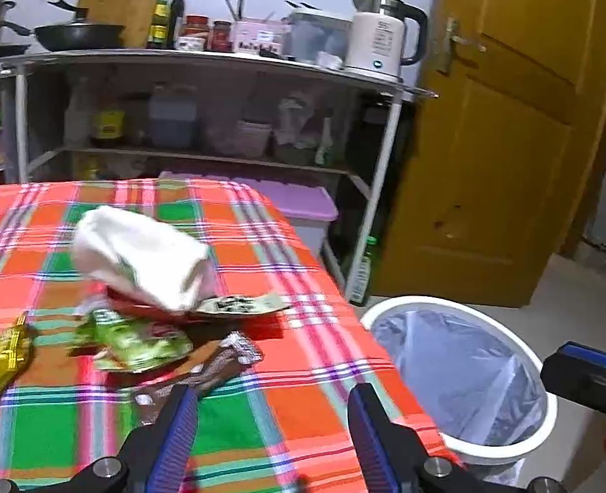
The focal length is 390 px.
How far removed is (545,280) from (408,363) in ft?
6.244

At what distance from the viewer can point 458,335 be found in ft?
1.539

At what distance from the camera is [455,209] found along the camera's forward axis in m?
1.244

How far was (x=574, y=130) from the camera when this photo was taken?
1161 millimetres

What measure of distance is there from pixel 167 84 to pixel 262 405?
46.65 inches

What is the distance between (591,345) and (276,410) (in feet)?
5.968

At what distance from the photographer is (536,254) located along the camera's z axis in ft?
4.611

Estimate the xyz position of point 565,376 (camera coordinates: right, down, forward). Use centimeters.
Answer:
(11.2, 5.0, 12.7)

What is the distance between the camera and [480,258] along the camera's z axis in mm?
1357

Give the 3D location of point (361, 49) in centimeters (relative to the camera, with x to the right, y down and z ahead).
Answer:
(15.3, -50.5, 88.1)

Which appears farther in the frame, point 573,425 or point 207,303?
point 573,425

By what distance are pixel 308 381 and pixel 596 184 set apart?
9.835 feet

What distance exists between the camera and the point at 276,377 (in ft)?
0.802

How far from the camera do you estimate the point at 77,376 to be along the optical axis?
0.665 ft

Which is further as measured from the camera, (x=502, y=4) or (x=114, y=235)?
(x=502, y=4)

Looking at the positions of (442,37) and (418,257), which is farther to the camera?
(418,257)

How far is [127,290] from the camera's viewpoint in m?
0.201

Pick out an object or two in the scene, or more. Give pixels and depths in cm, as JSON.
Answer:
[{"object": "green wrapper", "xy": [132, 343], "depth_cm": 21.0}, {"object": "brown wrapper", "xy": [210, 365], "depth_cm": 23.3}, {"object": "crumpled white paper bag", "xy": [145, 255], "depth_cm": 21.9}, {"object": "yellow door", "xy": [498, 107], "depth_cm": 109.3}, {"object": "kettle", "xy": [381, 35], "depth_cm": 85.1}, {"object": "metal shelf rack", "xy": [210, 62], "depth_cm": 85.5}]
